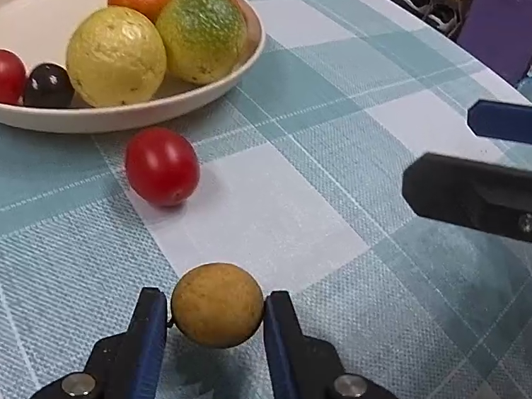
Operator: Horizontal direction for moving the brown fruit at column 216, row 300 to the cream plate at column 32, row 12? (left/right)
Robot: left
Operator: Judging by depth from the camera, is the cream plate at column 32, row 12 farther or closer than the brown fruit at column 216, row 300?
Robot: farther
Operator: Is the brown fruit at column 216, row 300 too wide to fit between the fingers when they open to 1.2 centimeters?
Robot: yes
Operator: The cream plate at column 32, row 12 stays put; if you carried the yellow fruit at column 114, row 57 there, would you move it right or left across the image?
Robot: left
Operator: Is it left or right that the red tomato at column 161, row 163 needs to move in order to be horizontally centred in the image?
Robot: right
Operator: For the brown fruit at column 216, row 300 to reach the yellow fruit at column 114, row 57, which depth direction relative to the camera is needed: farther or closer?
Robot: farther
